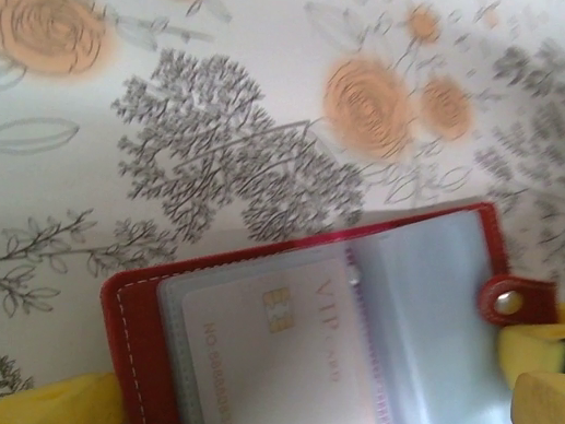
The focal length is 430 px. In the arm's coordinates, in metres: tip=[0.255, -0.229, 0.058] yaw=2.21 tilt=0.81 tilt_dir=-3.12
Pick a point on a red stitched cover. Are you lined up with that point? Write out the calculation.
Red stitched cover: pixel (129, 295)
Spot straight below the gripper: (279, 373)
Offset right in the image ≈ -0.039 m
Offset up in the image ≈ 0.021 m
Image right, in the arm's axes = (cos(yaw), sin(yaw)) = (cos(2.21), sin(2.21)) = (-0.597, 0.803)
Image up, in the arm's axes = (-sin(yaw), cos(yaw)) = (-0.803, -0.597)
Move = offset right * image right + offset up * image up = -0.039 * (-0.597, 0.803) + 0.021 * (-0.803, -0.597) = (0.006, -0.044) m
Goal = tip + move = (0.255, -0.229) + (0.006, -0.044) = (0.261, -0.273) m
Distance to move = sqrt(0.006^2 + (-0.044)^2) = 0.044 m
Lined up (within 0.02 m)? 0.044 >= 0.02, so no
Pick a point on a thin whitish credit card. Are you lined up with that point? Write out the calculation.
Thin whitish credit card: pixel (277, 342)
Spot straight below the gripper: (279, 373)
Offset right in the image ≈ 0.000 m
Offset up in the image ≈ 0.009 m
Image right, in the arm's axes = (cos(yaw), sin(yaw)) = (cos(2.21), sin(2.21)) = (-0.597, 0.803)
Image up, in the arm's axes = (-sin(yaw), cos(yaw)) = (-0.803, -0.597)
Move = offset right * image right + offset up * image up = 0.000 * (-0.597, 0.803) + 0.009 * (-0.803, -0.597) = (-0.007, -0.005) m
Goal = tip + move = (0.255, -0.229) + (-0.007, -0.005) = (0.248, -0.234) m
Distance to move = sqrt((-0.007)^2 + (-0.005)^2) = 0.009 m
Lined up (within 0.02 m)? 0.009 < 0.02, so yes
